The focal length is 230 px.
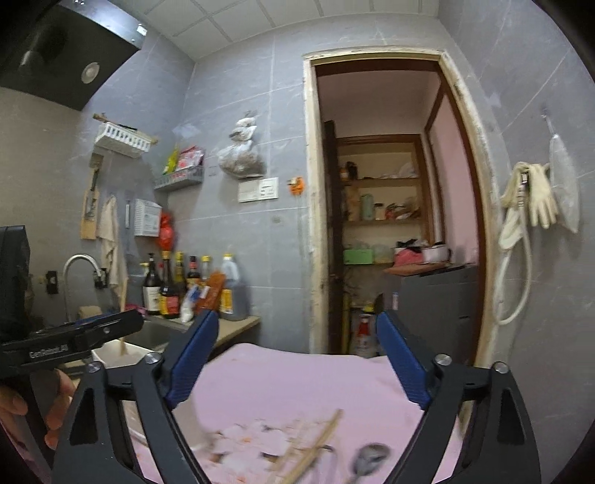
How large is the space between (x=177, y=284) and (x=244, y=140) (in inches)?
25.64

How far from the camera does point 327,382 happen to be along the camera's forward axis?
377 millimetres

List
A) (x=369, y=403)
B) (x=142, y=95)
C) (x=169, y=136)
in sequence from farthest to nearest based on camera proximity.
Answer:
(x=169, y=136)
(x=142, y=95)
(x=369, y=403)

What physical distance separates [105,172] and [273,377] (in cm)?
98.6

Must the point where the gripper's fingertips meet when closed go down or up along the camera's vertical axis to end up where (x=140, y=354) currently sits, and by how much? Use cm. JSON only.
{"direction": "down", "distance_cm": 11.6}

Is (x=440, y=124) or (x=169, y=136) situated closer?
(x=169, y=136)

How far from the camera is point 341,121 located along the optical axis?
2015 millimetres

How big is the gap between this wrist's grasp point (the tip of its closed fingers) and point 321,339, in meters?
0.77

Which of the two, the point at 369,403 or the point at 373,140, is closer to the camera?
the point at 369,403

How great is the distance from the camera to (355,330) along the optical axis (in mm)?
1771

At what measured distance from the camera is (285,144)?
87.1 centimetres

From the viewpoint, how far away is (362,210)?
2.04 m

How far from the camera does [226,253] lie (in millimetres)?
872

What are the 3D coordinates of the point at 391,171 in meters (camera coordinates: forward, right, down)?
(2.007, 0.943, -0.748)

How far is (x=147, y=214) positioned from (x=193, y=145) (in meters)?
0.44

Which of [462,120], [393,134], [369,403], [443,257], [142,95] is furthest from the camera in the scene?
[393,134]

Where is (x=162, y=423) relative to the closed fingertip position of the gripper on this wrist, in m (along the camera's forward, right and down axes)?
(-0.087, -0.039, 0.014)

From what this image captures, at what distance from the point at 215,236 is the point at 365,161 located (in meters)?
1.75

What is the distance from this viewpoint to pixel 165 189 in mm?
987

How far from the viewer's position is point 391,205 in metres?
1.99

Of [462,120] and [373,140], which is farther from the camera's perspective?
[373,140]

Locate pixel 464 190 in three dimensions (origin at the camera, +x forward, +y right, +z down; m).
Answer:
(1.133, 1.079, -0.368)

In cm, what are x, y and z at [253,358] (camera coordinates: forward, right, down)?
(48.5, -9.7, 25.7)

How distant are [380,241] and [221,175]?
1567 millimetres

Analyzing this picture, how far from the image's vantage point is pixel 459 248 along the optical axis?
4.328ft

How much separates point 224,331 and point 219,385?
34.8 centimetres

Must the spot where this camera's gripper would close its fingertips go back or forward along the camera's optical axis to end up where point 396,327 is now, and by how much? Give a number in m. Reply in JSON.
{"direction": "back", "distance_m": 0.033}
